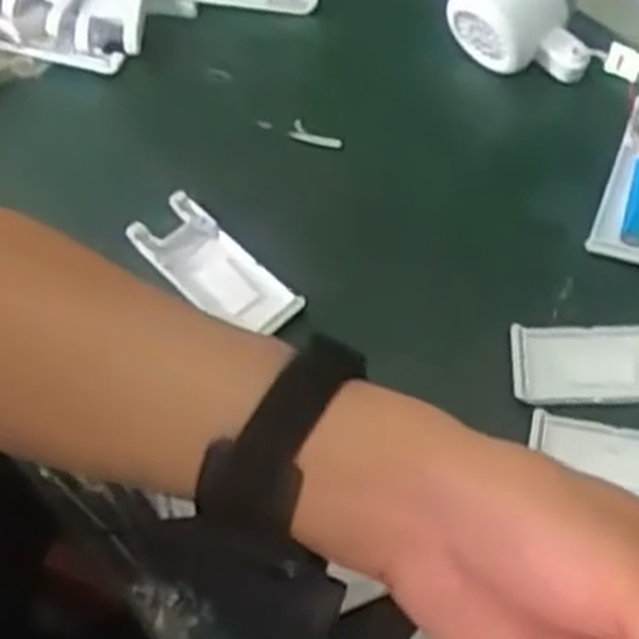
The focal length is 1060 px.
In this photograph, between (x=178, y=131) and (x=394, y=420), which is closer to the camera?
(x=394, y=420)

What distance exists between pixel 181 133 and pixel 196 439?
0.335 m

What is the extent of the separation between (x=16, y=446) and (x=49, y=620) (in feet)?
1.163

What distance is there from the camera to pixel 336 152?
0.622 m

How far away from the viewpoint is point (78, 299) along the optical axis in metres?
0.385

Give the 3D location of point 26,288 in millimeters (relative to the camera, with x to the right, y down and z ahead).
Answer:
(-105, -11, 388)

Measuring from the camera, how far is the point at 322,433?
351 millimetres

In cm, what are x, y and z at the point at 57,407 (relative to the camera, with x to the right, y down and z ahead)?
(-9.3, 3.1, 38.6)

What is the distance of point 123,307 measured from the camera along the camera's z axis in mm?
387

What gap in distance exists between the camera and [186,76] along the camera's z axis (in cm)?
67.2

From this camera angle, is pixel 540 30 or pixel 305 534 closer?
pixel 305 534

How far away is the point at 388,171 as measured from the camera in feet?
2.022

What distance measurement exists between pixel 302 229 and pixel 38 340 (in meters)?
0.264

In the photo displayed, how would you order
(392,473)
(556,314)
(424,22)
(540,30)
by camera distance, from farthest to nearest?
(424,22)
(540,30)
(556,314)
(392,473)

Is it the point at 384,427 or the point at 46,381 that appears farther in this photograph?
the point at 46,381

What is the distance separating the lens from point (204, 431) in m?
0.370

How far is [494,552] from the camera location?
324 millimetres

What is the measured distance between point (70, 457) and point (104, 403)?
2.5 centimetres

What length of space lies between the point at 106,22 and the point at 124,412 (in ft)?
1.233

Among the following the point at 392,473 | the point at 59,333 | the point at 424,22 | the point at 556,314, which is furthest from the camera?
the point at 424,22

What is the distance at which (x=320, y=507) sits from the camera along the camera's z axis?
352 mm

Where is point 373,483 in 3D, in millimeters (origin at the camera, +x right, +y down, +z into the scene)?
(17, 52, 340)

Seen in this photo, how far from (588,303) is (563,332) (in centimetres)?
2.6
